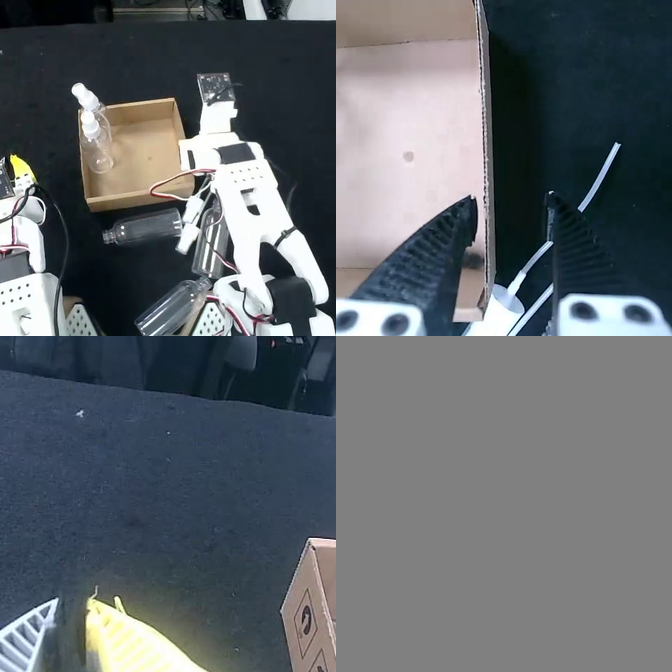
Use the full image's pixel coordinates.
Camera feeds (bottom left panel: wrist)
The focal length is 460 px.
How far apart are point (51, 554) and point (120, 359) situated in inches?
11.44

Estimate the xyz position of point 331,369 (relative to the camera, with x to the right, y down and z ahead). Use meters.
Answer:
(0.412, -0.342, 1.266)

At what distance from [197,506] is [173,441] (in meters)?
0.07

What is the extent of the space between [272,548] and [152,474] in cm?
9.2

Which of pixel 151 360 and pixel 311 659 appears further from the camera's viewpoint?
pixel 151 360

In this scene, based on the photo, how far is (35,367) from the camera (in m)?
0.48

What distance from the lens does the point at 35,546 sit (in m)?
0.26

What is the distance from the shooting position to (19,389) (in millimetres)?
384

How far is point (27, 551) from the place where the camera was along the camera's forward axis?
0.25m

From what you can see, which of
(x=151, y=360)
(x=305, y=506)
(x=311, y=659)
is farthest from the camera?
(x=151, y=360)

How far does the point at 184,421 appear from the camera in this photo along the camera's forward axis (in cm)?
37.1

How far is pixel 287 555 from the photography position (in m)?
0.28

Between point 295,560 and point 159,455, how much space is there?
0.12 m

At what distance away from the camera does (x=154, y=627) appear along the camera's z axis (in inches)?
8.91

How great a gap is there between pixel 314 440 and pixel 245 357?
1.385 ft

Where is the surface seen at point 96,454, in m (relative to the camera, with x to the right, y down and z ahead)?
(-0.051, -0.035, 0.328)

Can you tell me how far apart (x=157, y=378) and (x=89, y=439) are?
240 mm

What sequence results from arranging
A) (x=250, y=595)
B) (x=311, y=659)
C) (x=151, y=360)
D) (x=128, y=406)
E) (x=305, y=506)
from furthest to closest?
1. (x=151, y=360)
2. (x=128, y=406)
3. (x=305, y=506)
4. (x=250, y=595)
5. (x=311, y=659)

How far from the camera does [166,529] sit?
0.28 m

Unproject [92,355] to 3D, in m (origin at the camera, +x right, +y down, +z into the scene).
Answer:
(-0.077, -0.152, 0.481)

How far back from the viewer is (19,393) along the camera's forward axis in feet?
1.24

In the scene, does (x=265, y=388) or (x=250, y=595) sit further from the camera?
(x=265, y=388)

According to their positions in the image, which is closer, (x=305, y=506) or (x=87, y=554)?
(x=87, y=554)
